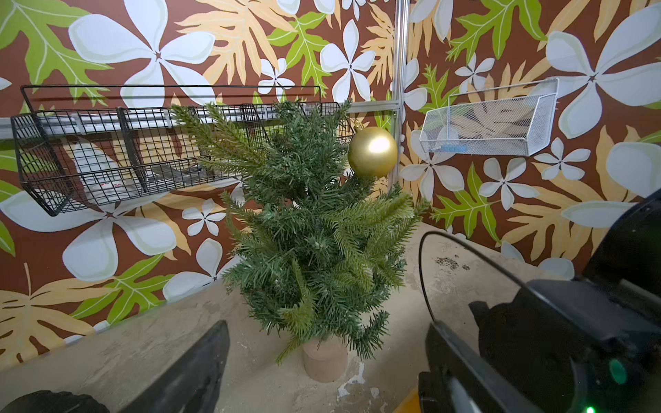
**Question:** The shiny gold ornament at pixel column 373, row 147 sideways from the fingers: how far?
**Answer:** right by 4.8 centimetres

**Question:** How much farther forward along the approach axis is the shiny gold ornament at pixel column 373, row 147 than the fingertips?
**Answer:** 19.0 centimetres

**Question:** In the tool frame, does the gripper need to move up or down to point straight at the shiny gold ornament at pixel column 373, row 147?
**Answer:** up

